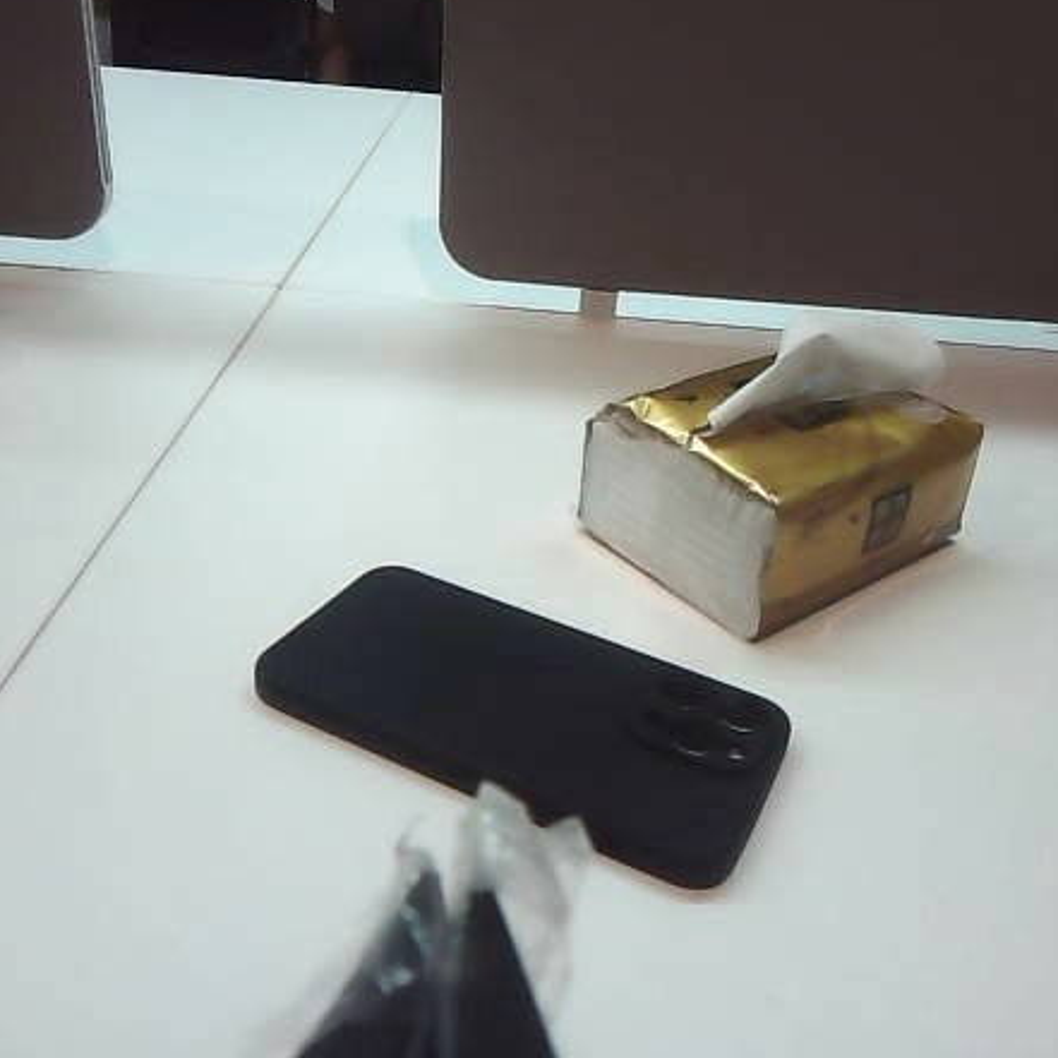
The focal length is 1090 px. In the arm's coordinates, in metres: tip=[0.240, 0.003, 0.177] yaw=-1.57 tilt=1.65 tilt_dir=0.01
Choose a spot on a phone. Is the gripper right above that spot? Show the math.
Phone: pixel (469, 687)
Where the gripper would land: below the picture
Error right in the picture ~ -0.014 m
Error up in the picture ~ 0.218 m
Picture right, in the arm's axes = (cos(yaw), sin(yaw)) = (cos(-1.57), sin(-1.57)) = (0.001, -1.000)
Picture up, in the arm's axes = (-sin(yaw), cos(yaw)) = (1.000, 0.001)
Move = error right * picture right + error up * picture up = -0.014 * (0.001, -1.000) + 0.218 * (1.000, 0.001) = (0.218, 0.014) m
New position = tip + move = (0.240, 0.003) + (0.218, 0.014) = (0.458, 0.017) m
Distance to move = sqrt(0.218**2 + 0.014**2) = 0.218 m
Lined up (within 0.02 m)? 0.218 >= 0.02, so no
